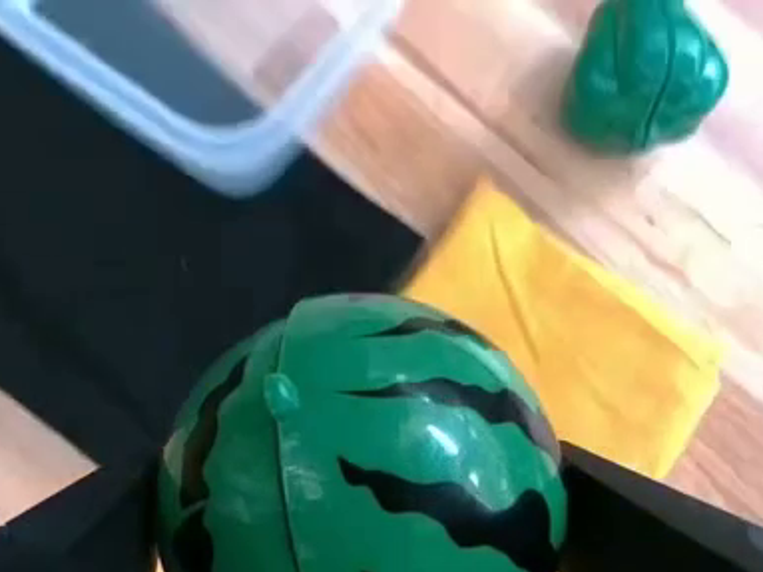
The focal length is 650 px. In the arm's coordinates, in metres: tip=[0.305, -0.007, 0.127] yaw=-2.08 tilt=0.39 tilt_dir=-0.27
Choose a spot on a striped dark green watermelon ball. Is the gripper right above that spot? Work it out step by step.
Striped dark green watermelon ball: at (357, 523)
Spot straight below the gripper: (360, 469)
Error right in the picture: about -0.001 m
Error up in the picture: about 0.000 m
Picture right, in the arm's axes = (cos(yaw), sin(yaw)) = (cos(-2.08), sin(-2.08)) = (-0.487, -0.873)
Picture up, in the arm's axes = (-sin(yaw), cos(yaw)) = (0.873, -0.487)
Move = error right * picture right + error up * picture up = -0.001 * (-0.487, -0.873) + 0.000 * (0.873, -0.487) = (0.000, 0.001) m
Goal = tip + move = (0.305, -0.007) + (0.000, 0.001) = (0.305, -0.006) m
Length of the move = sqrt(0.000^2 + 0.001^2) = 0.001 m
Lined up (within 0.02 m)? 0.001 < 0.02, so yes
